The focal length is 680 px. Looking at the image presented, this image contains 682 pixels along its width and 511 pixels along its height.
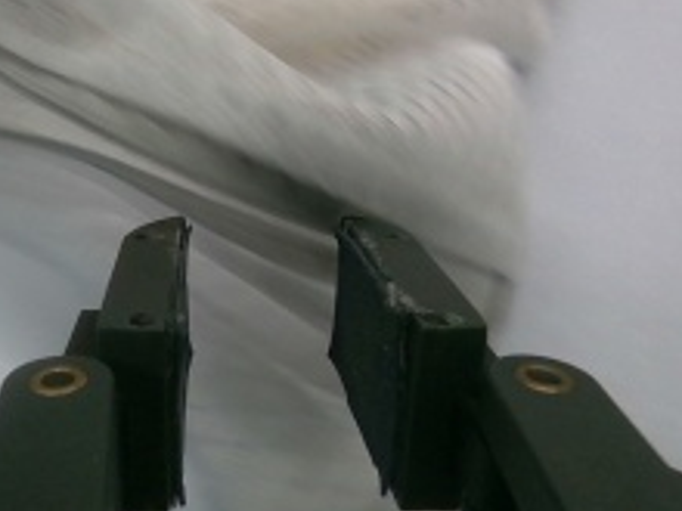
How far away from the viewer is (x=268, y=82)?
0.146 m

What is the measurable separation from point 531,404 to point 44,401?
0.162 ft

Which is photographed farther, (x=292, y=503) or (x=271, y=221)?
(x=271, y=221)

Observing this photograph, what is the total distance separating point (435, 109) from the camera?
0.471 feet

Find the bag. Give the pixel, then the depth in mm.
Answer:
(221, 54), 156 mm

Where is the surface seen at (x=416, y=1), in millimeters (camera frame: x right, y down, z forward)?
(19, -66, 181)

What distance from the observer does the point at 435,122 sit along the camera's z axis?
142 mm

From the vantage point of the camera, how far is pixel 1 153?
0.155m

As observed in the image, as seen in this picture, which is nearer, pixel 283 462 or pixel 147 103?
pixel 283 462

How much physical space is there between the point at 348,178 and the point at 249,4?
2.85 inches

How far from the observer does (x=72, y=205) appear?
14.5cm

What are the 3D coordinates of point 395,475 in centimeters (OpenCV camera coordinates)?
(0.6, 2.7, 8.3)

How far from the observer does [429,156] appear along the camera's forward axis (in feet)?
0.456

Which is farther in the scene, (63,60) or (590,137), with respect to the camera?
(590,137)

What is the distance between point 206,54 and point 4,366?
3.33 inches

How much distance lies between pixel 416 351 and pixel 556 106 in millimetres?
128

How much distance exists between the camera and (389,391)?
3.29 inches

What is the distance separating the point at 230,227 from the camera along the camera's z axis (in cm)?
13.1
